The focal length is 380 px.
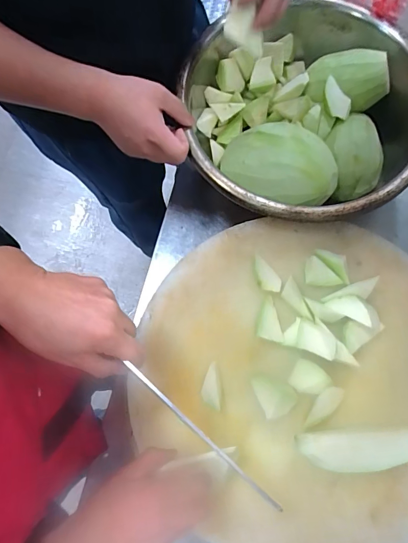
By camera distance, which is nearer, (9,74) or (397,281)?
(9,74)

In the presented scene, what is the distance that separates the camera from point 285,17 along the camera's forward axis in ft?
2.078

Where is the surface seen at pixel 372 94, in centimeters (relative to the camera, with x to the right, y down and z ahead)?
(24.2, -25.1, 55.9)

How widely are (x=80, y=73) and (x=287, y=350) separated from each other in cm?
39.4

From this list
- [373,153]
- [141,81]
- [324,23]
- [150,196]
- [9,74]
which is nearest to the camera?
[9,74]

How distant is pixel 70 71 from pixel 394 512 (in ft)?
2.003

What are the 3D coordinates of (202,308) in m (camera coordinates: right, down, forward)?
(-0.001, 0.049, 0.484)

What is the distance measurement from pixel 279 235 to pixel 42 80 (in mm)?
324

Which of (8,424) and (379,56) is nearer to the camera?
(8,424)

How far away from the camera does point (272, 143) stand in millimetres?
502

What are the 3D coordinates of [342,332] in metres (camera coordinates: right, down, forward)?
(0.171, 0.076, 0.454)

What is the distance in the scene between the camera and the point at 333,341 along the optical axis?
0.433 m

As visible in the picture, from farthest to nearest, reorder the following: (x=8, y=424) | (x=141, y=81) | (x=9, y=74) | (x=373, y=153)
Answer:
(x=373, y=153) → (x=141, y=81) → (x=9, y=74) → (x=8, y=424)

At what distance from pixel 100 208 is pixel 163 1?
1.254 ft

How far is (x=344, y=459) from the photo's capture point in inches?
15.52

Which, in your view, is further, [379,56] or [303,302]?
[379,56]

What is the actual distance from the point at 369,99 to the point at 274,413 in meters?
0.464

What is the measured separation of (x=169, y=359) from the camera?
0.467 meters

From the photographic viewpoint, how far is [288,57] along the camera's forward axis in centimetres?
63.5

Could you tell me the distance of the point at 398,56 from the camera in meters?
0.587

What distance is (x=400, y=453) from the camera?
38.7 centimetres

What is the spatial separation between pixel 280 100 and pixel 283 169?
185 millimetres

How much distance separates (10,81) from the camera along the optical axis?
434mm
